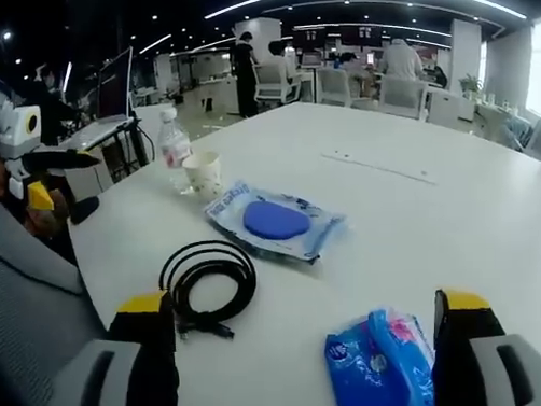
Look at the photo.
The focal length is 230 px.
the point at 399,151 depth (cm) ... 54.4
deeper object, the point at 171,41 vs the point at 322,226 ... point at 171,41
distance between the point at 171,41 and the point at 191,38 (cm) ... 54.0
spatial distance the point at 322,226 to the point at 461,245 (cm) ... 22.8
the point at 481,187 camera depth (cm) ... 36.1
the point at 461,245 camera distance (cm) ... 25.4
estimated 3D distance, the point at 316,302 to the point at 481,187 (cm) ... 47.8
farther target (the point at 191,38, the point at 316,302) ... point at 191,38
